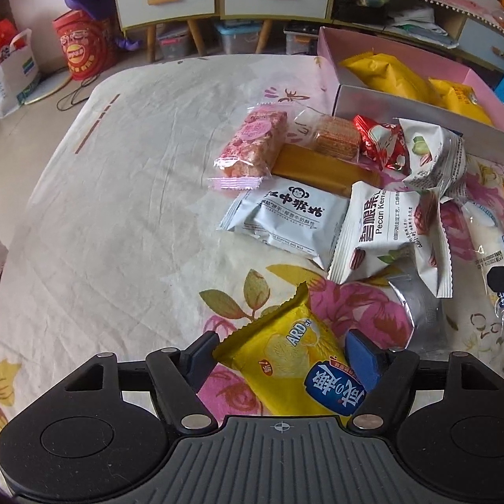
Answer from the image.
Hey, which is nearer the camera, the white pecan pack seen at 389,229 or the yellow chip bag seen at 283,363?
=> yellow chip bag
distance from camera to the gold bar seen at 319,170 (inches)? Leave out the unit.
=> 8.7
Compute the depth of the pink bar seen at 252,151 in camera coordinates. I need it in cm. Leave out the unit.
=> 20.0
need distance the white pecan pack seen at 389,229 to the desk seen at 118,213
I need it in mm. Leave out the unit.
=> 198
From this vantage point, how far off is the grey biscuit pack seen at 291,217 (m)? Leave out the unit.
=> 0.193
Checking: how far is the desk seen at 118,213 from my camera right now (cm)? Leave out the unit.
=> 20.5
